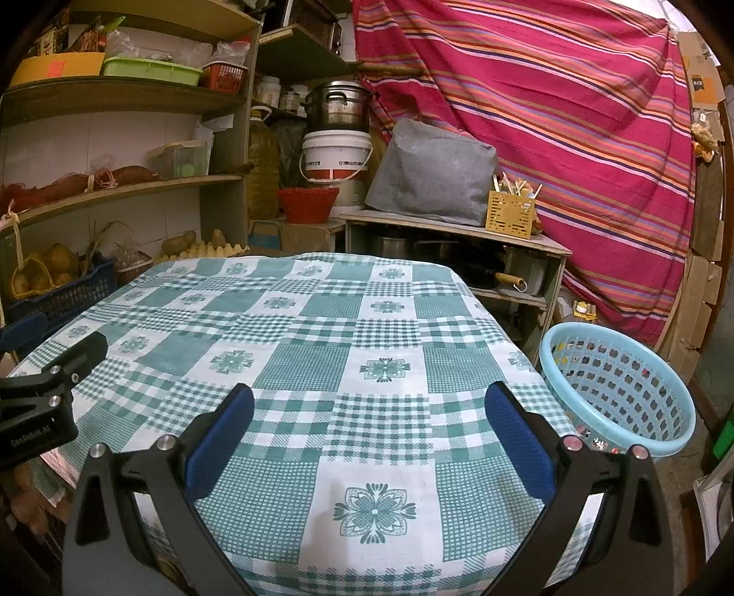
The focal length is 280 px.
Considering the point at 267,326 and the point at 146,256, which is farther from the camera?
the point at 146,256

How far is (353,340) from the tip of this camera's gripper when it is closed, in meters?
0.20

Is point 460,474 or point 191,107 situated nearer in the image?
point 460,474

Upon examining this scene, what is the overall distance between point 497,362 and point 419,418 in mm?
122

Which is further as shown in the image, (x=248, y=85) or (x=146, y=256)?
(x=248, y=85)

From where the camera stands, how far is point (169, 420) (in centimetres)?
18.1

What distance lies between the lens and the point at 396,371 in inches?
10.65

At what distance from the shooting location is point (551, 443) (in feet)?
0.20

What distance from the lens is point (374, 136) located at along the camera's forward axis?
114.6 cm

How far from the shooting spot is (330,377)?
0.26 meters

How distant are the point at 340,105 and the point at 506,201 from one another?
29.28 inches

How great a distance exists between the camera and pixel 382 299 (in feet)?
1.45

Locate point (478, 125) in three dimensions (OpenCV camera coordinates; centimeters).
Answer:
(47.5, -75.3, 97.3)

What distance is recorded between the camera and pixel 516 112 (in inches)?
34.59

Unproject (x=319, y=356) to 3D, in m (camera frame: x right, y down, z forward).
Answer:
(-0.051, 0.059, 0.291)

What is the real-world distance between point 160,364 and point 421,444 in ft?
0.91

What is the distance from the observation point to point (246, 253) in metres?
0.95

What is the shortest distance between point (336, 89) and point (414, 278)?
0.92 metres

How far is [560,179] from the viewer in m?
0.90

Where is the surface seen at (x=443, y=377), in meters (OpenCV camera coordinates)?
(0.074, 0.075, 0.263)

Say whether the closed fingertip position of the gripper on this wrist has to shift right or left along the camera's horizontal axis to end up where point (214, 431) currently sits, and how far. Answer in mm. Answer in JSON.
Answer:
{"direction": "left", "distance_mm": 49}

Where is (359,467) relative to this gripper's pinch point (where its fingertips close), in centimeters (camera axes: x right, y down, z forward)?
(-0.7, 7.6, 3.8)

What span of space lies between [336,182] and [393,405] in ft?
3.37

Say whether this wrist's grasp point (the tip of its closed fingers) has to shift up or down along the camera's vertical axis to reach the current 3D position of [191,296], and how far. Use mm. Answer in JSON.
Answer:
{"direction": "up", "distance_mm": 44}

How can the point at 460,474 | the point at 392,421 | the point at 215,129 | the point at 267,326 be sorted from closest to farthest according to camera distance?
the point at 460,474 < the point at 392,421 < the point at 267,326 < the point at 215,129

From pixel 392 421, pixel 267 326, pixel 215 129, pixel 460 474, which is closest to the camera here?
pixel 460 474

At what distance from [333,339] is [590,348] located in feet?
1.25
